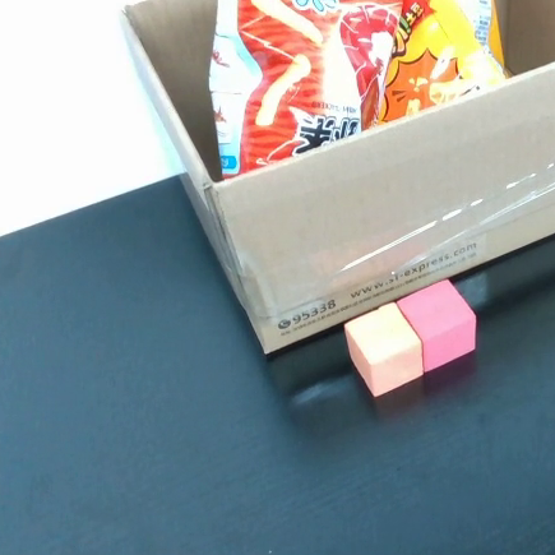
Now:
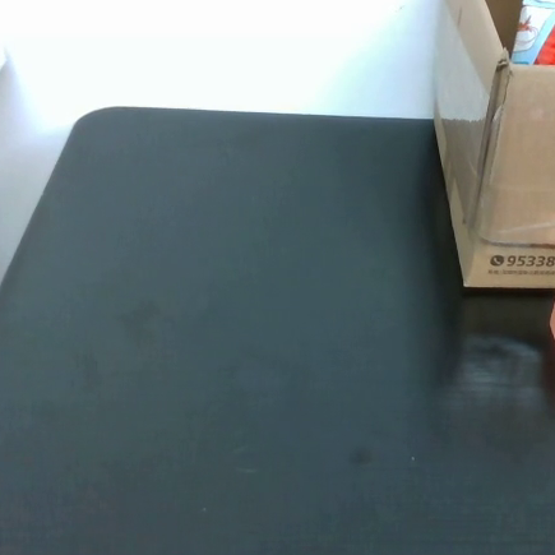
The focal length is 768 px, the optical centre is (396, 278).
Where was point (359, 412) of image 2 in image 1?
[208, 527]
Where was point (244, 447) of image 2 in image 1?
out of view
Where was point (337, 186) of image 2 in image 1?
[114, 289]
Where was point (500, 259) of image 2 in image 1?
[286, 322]
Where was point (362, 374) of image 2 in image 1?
[200, 486]
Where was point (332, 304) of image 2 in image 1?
[149, 424]
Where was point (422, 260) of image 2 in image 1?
[220, 339]
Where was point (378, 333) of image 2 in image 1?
[202, 436]
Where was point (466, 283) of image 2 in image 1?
[266, 351]
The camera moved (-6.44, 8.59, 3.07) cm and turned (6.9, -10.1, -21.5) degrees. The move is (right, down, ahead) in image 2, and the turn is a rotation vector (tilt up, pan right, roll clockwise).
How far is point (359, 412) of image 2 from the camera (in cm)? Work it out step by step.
In image 1: (208, 527)
Lens distortion: small
With the camera's turn undone = (208, 527) rotated by (-6.9, 10.1, 21.5) degrees = (245, 557)
Shift in y = 557 − 412 = 145 px
Pixels from centre = 557 − 278 = 279 px
Depth = (focal length × move down − pixels from centre × move ahead) ÷ shift = (768 × 8.59 − 279 × 3.07) ÷ 145 = (6597.12 − 856.53) ÷ 145 = 5740.59 ÷ 145 = 39.6 cm
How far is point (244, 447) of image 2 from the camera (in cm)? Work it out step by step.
In image 1: out of view, so can't triangulate
Estimated depth ≈ 37.8 cm
